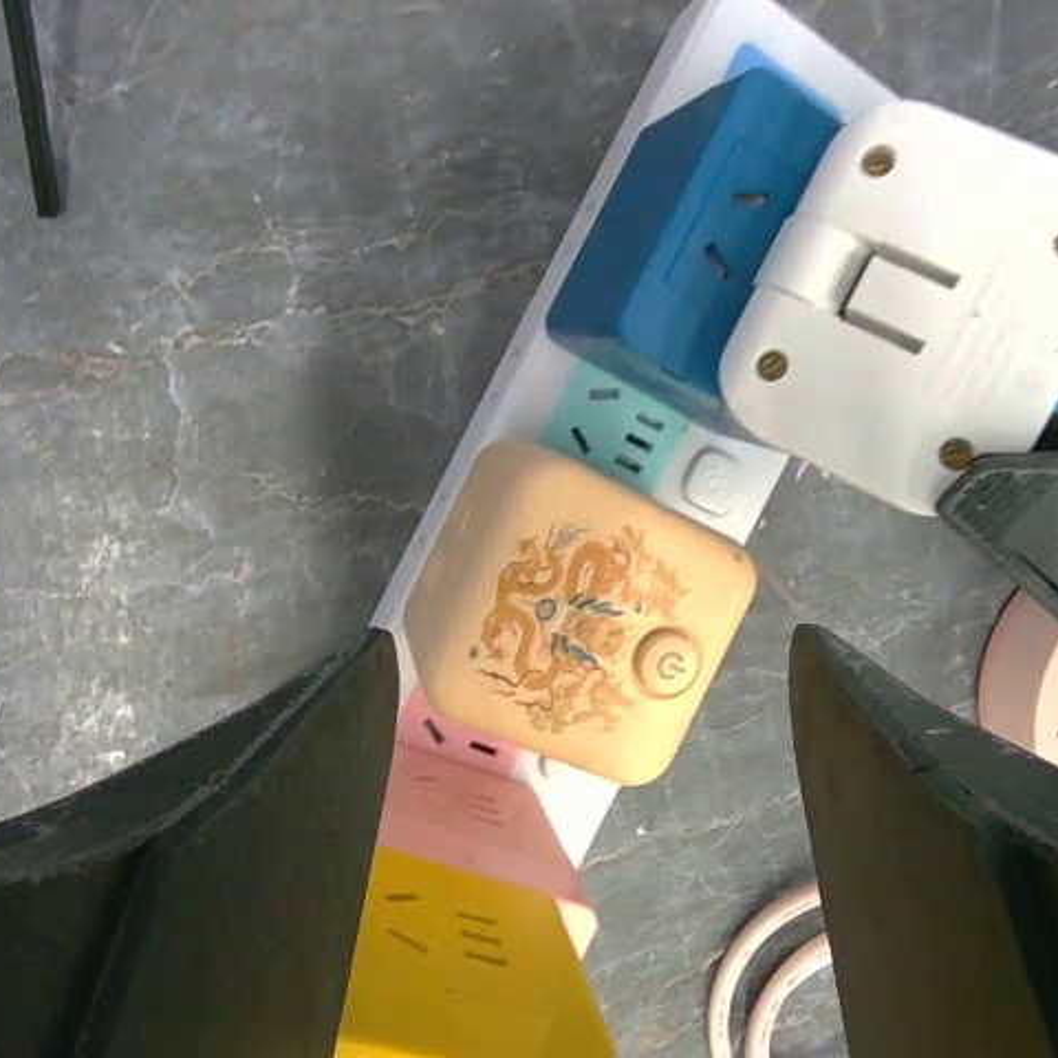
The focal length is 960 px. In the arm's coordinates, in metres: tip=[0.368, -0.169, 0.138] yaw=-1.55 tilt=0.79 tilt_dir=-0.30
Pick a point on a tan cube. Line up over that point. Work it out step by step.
Tan cube: pixel (578, 607)
Going straight down, the gripper lands at: (534, 603)
Offset right in the image ≈ 0.008 m
Offset up in the image ≈ -0.002 m
Image right, in the arm's axes = (cos(yaw), sin(yaw)) = (cos(-1.55), sin(-1.55)) = (0.021, -1.000)
Image up, in the arm's axes = (-sin(yaw), cos(yaw)) = (1.000, 0.021)
Move = offset right * image right + offset up * image up = 0.008 * (0.021, -1.000) + (-0.002) * (1.000, 0.021) = (-0.002, -0.008) m
Goal = tip + move = (0.368, -0.169) + (-0.002, -0.008) = (0.366, -0.177) m
Distance to move = sqrt((-0.002)^2 + (-0.008)^2) = 0.008 m
Already lined up (within 0.02 m)? 0.008 < 0.02, so yes
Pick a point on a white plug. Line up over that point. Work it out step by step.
White plug: pixel (931, 298)
Going straight down, the gripper lands at: (534, 603)
Offset right in the image ≈ 0.063 m
Offset up in the image ≈ 0.056 m
Image right, in the arm's axes = (cos(yaw), sin(yaw)) = (cos(-1.55), sin(-1.55)) = (0.021, -1.000)
Image up, in the arm's axes = (-sin(yaw), cos(yaw)) = (1.000, 0.021)
Move = offset right * image right + offset up * image up = 0.063 * (0.021, -1.000) + 0.056 * (1.000, 0.021) = (0.057, -0.062) m
Goal = tip + move = (0.368, -0.169) + (0.057, -0.062) = (0.425, -0.231) m
Distance to move = sqrt(0.057^2 + (-0.062)^2) = 0.084 m
Already lined up (within 0.02 m)? 0.084 >= 0.02, so no
